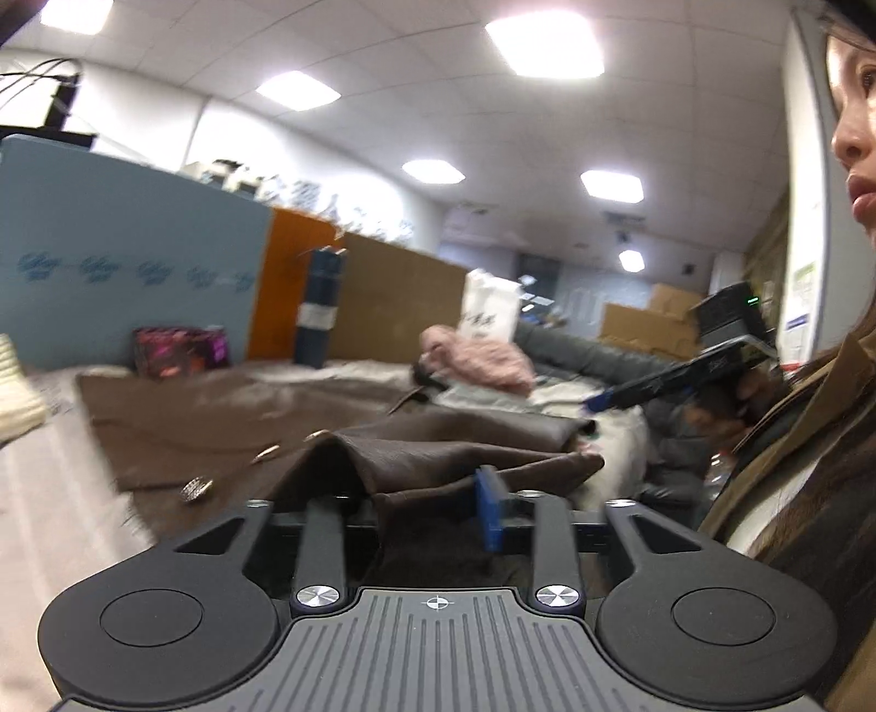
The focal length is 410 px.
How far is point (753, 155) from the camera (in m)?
1.978
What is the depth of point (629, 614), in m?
0.053
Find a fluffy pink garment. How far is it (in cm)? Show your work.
Position in the image: (482, 359)
Opposite edges: (420, 346), (536, 374)
Span in the image = sqrt((536 - 420)^2 + (374 - 346)^2) = 119 px
Physical span ≈ 21.8 cm
Distance from the camera = focal length * physical span / span in the image = 410 * 21.8 / 119 = 75.1 cm
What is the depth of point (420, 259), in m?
0.926
